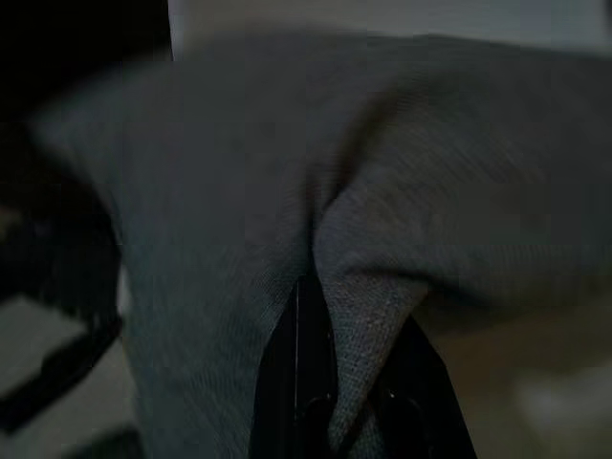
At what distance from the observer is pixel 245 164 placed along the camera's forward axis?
0.430ft

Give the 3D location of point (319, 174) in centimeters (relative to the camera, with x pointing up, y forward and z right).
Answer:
(1.3, 10.2, 0.4)

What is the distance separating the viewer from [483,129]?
109mm

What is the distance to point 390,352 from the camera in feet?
0.239

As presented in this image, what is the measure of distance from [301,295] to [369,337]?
18 millimetres

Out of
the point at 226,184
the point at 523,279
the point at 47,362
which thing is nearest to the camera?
the point at 523,279

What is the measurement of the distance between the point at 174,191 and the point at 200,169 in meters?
0.016

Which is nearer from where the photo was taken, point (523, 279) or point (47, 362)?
point (523, 279)

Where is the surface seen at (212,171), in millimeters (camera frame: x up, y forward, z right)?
(20, 143, -35)

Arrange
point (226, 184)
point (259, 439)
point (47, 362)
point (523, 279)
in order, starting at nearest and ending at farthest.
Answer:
point (259, 439), point (523, 279), point (226, 184), point (47, 362)

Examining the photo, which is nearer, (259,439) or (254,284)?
(259,439)

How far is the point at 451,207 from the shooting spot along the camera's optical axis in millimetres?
93

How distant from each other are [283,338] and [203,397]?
51mm

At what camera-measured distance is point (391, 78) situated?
117 mm

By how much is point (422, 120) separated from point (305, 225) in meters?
0.043

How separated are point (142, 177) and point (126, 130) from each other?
4.6cm

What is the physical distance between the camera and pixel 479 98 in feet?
0.383

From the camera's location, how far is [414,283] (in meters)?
0.080

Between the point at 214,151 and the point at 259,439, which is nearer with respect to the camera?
the point at 259,439

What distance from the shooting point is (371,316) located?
0.075 metres

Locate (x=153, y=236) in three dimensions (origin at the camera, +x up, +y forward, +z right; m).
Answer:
(-0.005, 0.162, -0.064)

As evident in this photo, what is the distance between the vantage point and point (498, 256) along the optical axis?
3.48 inches
